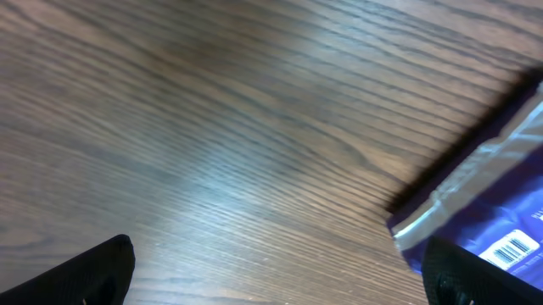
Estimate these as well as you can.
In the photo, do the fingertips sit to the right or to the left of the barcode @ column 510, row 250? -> left
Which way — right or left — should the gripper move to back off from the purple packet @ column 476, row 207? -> left
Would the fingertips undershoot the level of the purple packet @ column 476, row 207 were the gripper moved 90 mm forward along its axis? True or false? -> false
